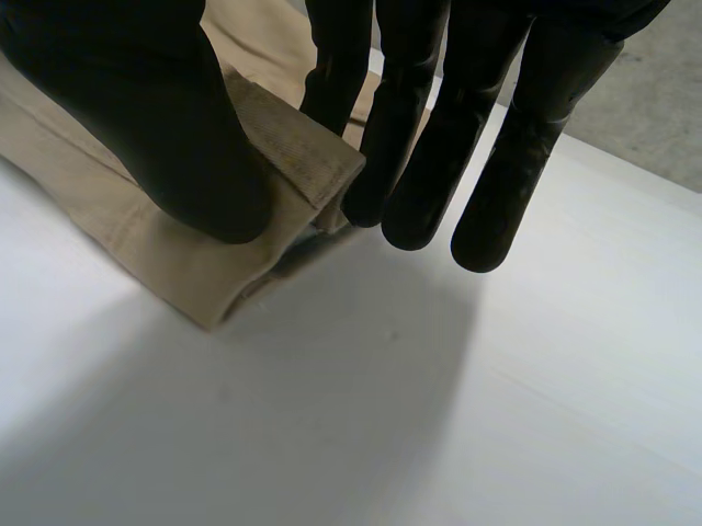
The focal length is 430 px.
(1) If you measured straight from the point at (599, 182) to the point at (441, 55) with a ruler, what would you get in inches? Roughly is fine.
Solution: 11 inches
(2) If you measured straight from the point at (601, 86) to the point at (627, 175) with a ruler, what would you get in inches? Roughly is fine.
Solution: 5 inches
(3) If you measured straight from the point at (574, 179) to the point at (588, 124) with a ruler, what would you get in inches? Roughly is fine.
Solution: 6 inches
